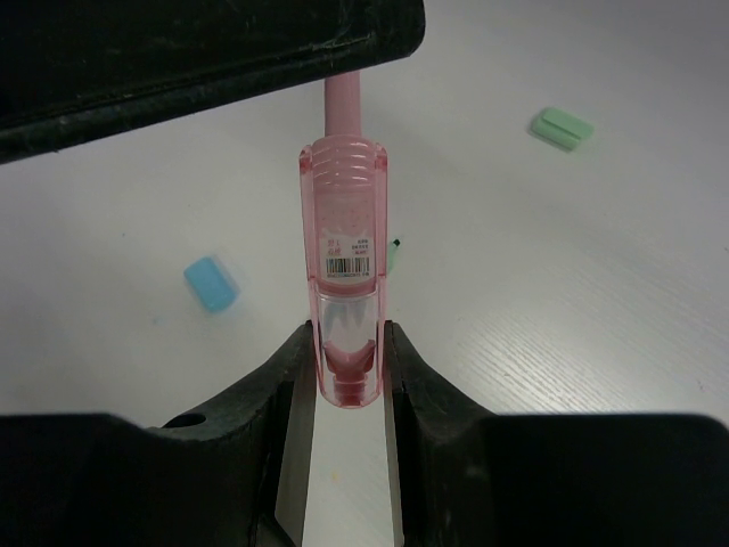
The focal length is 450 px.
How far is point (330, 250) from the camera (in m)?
0.137
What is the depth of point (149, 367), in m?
0.327
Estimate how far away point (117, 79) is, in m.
0.066
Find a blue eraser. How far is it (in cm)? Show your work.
Pixel: (209, 282)
Endpoints: (196, 295), (225, 275)
Size in the image = √((225 - 196)² + (295 - 275)²) = 35 px
Real size ≈ 2.6 cm
Distance from the camera = focal length · real size / size in the image = 450 · 2.6 / 35 = 33.4 cm
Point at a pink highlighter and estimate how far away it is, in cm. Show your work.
Pixel: (343, 168)
Endpoints: (304, 239), (385, 239)
Size in the image = 385 - 304 = 81 px
Real size ≈ 2.6 cm
Distance from the camera = focal length · real size / size in the image = 450 · 2.6 / 81 = 14.4 cm
